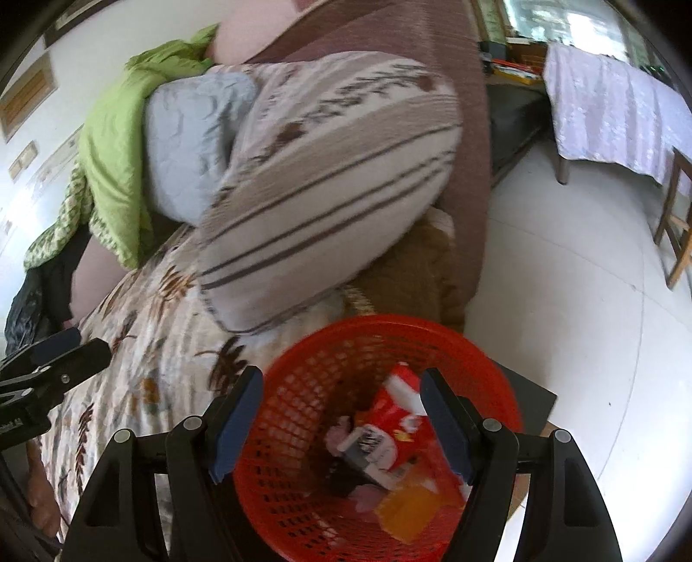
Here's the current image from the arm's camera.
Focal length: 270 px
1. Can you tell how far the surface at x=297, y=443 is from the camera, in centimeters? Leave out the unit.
23.5
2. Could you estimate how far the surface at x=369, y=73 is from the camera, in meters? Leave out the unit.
0.150
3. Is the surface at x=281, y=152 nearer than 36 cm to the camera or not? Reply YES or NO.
YES
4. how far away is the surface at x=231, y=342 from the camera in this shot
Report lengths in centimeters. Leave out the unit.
27.2
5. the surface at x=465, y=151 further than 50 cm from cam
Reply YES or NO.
NO
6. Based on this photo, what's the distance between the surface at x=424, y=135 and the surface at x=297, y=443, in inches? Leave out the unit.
11.7
